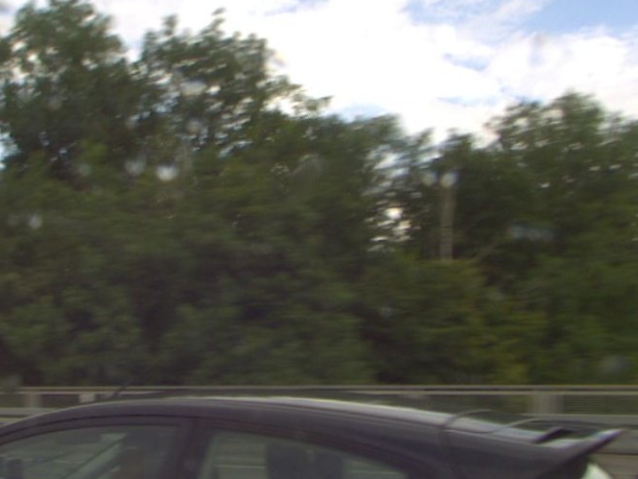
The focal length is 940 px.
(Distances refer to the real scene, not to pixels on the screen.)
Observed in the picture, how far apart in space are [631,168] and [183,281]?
22088mm

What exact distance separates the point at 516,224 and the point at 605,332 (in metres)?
5.03

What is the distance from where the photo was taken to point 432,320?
29.1m

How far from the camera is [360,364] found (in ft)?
88.0

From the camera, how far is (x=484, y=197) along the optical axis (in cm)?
3602

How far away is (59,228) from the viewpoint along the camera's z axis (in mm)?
27920

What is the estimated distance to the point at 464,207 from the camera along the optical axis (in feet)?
124

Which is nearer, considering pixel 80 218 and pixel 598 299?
pixel 80 218

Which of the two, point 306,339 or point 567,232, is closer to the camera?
point 306,339

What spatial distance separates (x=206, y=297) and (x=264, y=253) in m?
2.30

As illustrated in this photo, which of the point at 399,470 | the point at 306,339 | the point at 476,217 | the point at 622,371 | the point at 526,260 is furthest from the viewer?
the point at 526,260

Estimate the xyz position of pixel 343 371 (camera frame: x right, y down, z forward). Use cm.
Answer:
(61, 317, 2370)

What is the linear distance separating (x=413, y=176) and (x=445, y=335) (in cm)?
1379

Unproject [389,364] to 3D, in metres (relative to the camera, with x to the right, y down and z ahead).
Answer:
(2.02, 3.55, 28.28)

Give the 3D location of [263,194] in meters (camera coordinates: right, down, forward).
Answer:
(-1.77, -1.34, 29.62)

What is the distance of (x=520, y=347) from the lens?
29.2m

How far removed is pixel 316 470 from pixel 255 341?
19.5 m

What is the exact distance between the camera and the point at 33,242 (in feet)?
104

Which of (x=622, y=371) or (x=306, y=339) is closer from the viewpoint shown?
(x=306, y=339)

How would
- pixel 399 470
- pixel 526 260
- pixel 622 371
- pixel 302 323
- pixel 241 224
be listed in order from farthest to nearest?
1. pixel 526 260
2. pixel 622 371
3. pixel 241 224
4. pixel 302 323
5. pixel 399 470

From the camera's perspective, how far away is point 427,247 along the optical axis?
1436 inches

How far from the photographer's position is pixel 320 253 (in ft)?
99.1

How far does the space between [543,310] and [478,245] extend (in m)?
3.37
